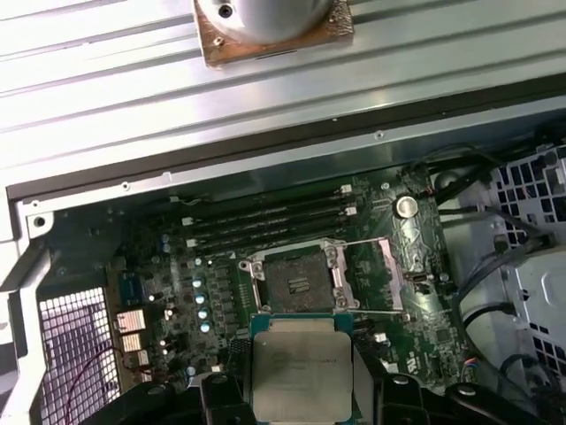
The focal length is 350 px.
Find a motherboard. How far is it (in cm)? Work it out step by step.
Pixel: (355, 245)
Edge pixels: (142, 315), (450, 276)
Size in pixels = √((450 - 142)² + (315 - 276)²) = 310 px
Physical size ≈ 28.2 cm
Depth = focal length × physical size / size in pixels = 350 × 28.2 / 310 = 31.8 cm
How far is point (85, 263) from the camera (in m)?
0.248
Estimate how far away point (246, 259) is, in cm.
32.9
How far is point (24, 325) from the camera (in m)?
0.200
